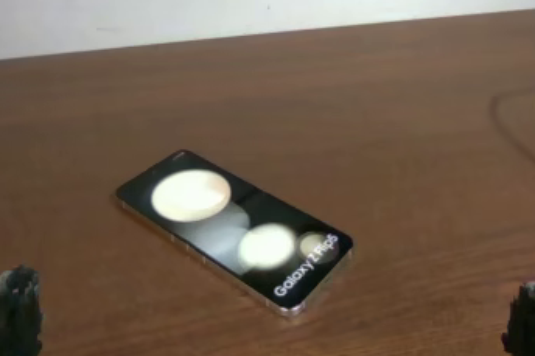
How far to the side of the end effector does the phone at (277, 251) lie (centimeters)? Tell me briefly.
=> Maybe 0.3 cm to the left.
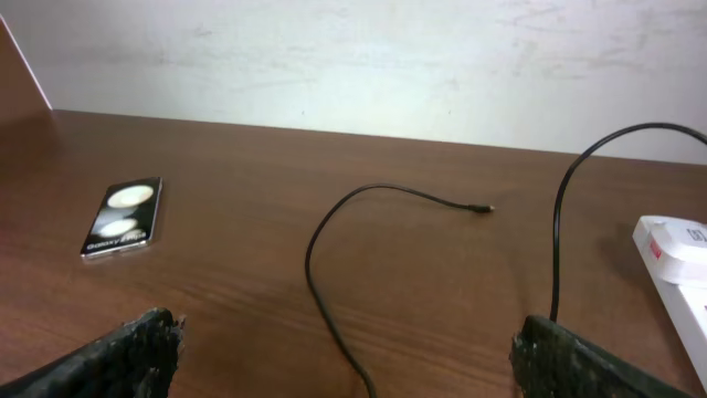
How far to the side of the end effector does the phone lie (centimeters)? Tell me briefly.
=> Maybe 26.7 cm to the left.
